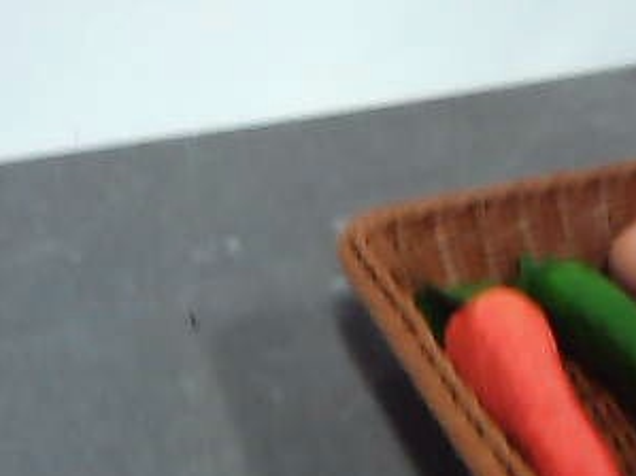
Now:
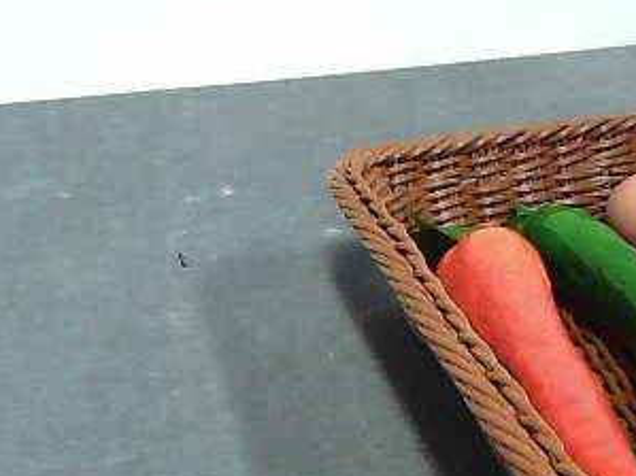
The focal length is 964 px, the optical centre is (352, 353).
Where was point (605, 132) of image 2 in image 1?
[603, 180]
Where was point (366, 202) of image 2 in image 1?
[372, 270]
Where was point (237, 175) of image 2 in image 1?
[243, 226]
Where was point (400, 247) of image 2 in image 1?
[407, 318]
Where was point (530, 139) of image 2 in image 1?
[530, 192]
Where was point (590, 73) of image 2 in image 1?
[587, 100]
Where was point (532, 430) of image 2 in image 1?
out of view
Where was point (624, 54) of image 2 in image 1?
[620, 78]
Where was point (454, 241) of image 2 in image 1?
[459, 303]
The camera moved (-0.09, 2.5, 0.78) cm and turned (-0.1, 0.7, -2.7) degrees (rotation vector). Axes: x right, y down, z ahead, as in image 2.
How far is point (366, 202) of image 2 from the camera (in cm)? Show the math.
Match in image 1: (372, 270)
Lens distortion: small
Without the rotation = (372, 270) rotated by (0.1, -0.7, 2.7) degrees = (364, 269)
Disparity in y = 269 - 202 = 67 px
Pixels from centre = 269 - 353 = -84 px
Depth = (focal length * move down - pixels from centre * move ahead) / disparity = (964 * 2.5 - (-84) * 0.78) / 67 = (2410 - (-65.52)) / 67 = 2475.52 / 67 = 36.9 cm
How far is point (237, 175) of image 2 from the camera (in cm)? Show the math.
Match in image 1: (243, 226)
Lens distortion: small
Without the rotation = (243, 226) rotated by (0.1, -0.7, 2.7) degrees = (237, 219)
Disparity in y = 219 - 175 = 44 px
Pixels from centre = 219 - 353 = -134 px
Depth = (focal length * move down - pixels from centre * move ahead) / disparity = (964 * 2.5 - (-134) * 0.78) / 44 = (2410 - (-104.52)) / 44 = 2514.52 / 44 = 57.1 cm
